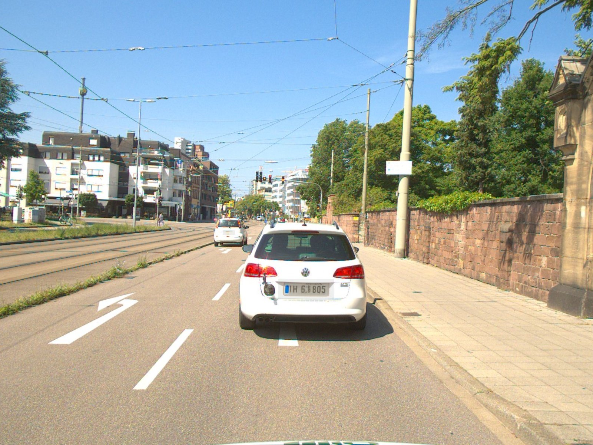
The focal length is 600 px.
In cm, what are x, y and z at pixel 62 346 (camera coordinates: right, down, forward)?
(-273, 138, 698)

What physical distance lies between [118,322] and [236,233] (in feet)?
81.2

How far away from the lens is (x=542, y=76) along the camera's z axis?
36.4 ft

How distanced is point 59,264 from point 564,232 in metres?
13.4

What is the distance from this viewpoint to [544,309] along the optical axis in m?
9.87

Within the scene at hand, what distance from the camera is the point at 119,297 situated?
11.2 meters

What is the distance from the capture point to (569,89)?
1042cm

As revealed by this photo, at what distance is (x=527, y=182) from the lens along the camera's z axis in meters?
52.2

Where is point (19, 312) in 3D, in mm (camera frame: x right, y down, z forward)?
(-4301, 1326, 9315)

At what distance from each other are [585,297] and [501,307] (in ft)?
4.58

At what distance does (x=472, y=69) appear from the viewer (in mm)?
10937

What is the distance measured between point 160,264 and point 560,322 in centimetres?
1261

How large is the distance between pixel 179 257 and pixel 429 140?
49.2 metres

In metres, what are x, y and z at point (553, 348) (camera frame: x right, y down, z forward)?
(2.99, 1.40, 6.96)

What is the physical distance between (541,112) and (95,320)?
338 inches

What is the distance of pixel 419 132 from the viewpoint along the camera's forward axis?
66.3 m

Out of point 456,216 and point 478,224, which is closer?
point 478,224

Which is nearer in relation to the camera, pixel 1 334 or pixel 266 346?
pixel 266 346

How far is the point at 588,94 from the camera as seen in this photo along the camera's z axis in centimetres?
978

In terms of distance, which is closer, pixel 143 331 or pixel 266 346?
pixel 266 346

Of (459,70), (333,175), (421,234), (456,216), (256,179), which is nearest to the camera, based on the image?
(459,70)

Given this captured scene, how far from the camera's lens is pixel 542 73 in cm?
1103

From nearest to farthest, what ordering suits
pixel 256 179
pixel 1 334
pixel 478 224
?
pixel 1 334 < pixel 478 224 < pixel 256 179
